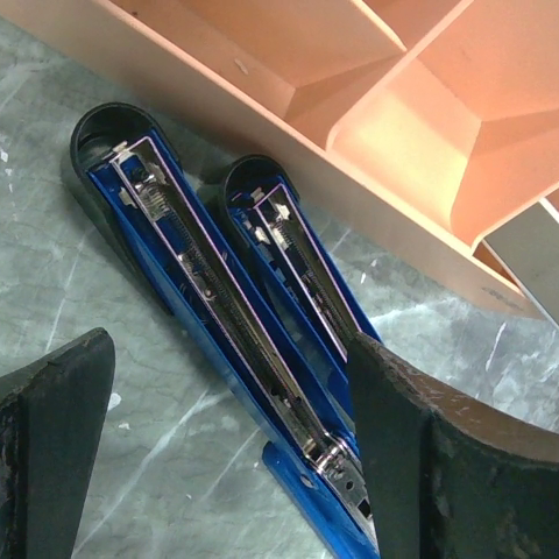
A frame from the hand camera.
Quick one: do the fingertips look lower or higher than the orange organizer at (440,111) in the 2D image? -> lower
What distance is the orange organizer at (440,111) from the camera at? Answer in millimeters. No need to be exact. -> 195
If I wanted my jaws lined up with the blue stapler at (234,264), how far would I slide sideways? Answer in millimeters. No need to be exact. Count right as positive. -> 1
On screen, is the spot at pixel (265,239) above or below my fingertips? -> above
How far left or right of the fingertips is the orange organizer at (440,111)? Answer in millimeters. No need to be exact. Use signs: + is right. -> 80
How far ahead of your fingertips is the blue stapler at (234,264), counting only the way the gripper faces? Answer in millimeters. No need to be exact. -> 27
